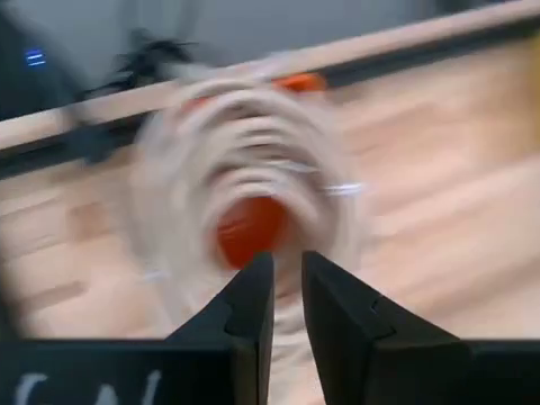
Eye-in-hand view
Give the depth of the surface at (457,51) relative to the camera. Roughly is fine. 15 in from the camera.
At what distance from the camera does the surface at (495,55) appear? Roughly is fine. 16 in from the camera.
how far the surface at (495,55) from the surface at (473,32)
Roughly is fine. Estimated: 2 in.
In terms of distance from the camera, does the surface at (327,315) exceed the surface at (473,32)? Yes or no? No.
